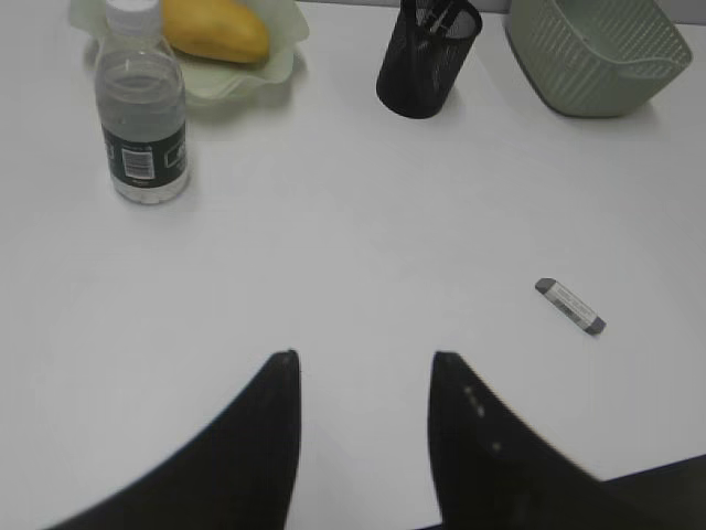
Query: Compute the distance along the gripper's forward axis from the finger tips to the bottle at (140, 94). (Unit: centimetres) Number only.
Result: 26.8
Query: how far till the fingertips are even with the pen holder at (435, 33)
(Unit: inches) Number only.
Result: 17.0
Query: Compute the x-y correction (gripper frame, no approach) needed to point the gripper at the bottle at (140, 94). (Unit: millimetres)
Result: 144 left and 35 up
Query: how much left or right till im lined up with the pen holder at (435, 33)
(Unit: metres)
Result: 0.069 right
